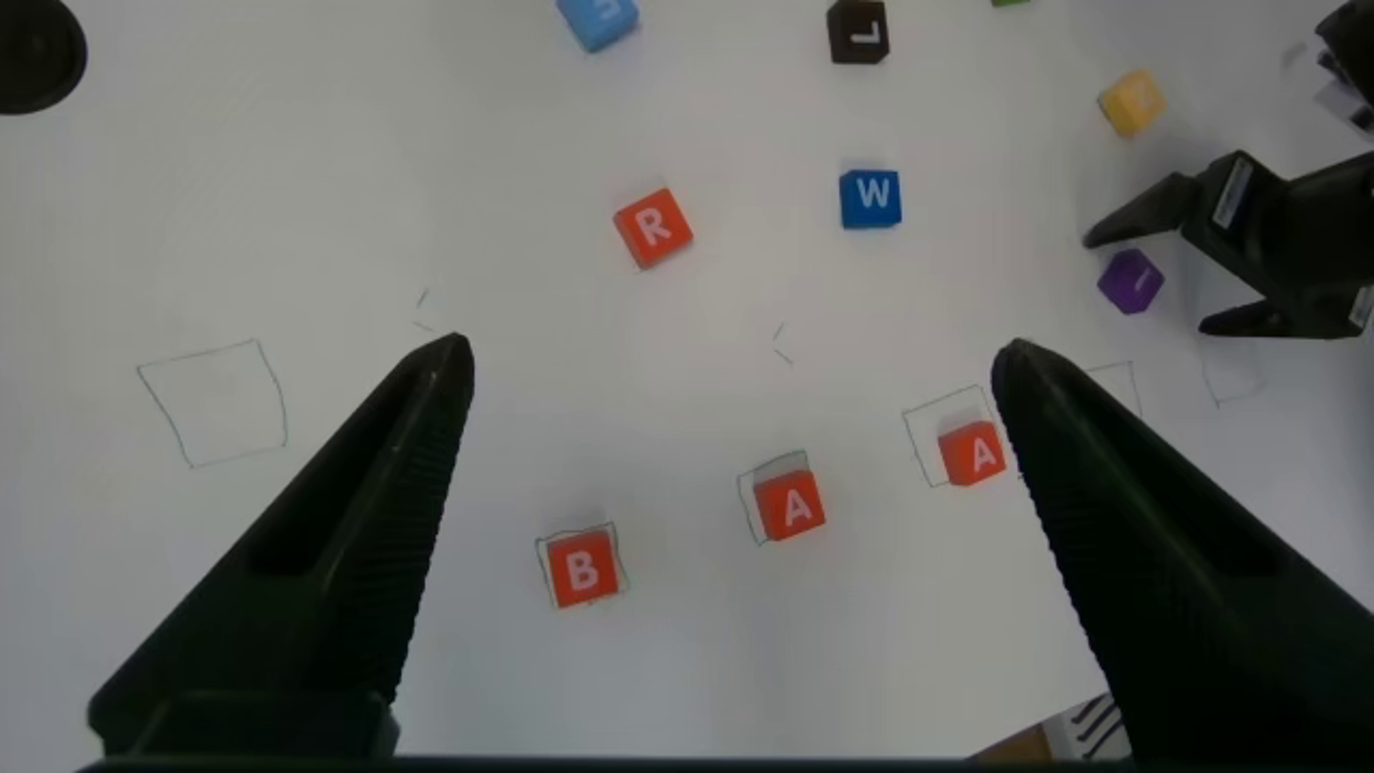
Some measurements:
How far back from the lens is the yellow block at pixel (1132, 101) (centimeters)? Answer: 43.5
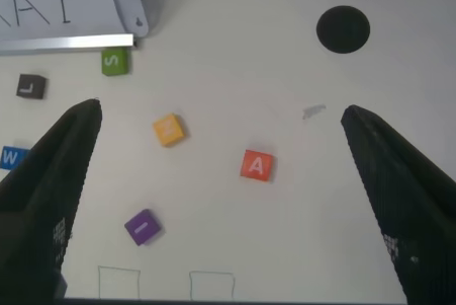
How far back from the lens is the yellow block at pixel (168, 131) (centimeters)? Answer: 38.3
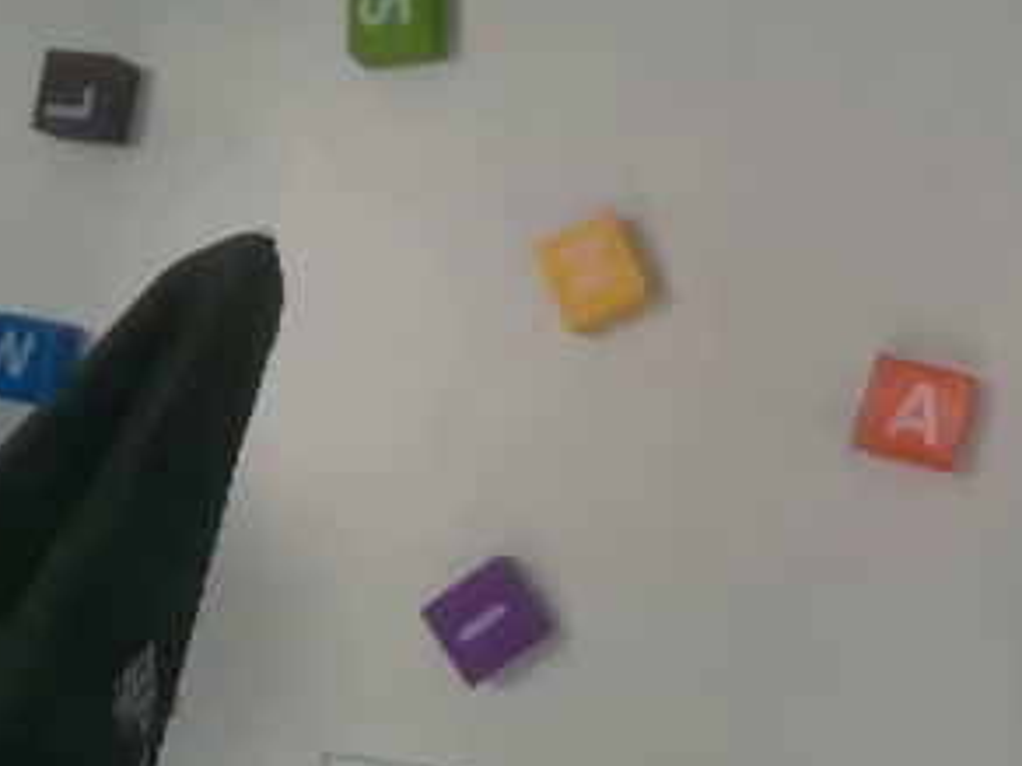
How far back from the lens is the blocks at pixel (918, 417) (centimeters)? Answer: 33.9
